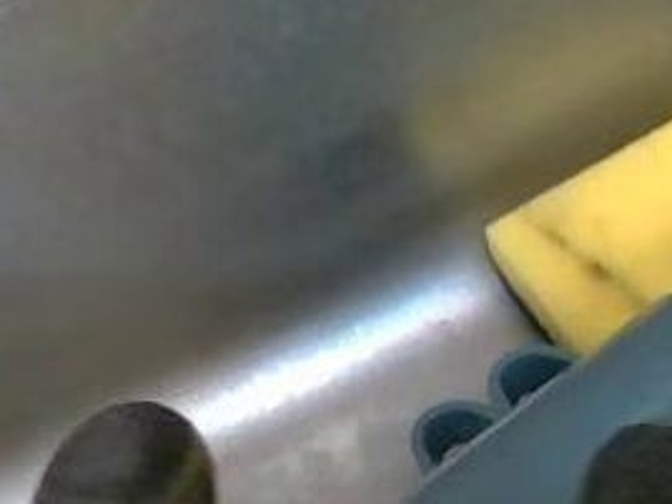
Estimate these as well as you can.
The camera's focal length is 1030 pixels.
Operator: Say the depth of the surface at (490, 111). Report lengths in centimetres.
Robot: About 27.2cm
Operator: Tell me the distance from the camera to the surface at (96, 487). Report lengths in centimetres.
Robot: About 7.8cm
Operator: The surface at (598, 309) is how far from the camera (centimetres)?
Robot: About 27.0cm
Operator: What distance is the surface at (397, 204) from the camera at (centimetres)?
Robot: About 28.1cm
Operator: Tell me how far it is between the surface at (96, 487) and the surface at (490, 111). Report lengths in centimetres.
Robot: About 21.1cm
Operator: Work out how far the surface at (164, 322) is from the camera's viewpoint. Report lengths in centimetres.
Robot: About 27.6cm
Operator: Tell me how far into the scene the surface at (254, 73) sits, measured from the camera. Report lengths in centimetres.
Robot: About 23.9cm
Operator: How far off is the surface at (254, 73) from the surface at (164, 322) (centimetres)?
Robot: About 7.5cm
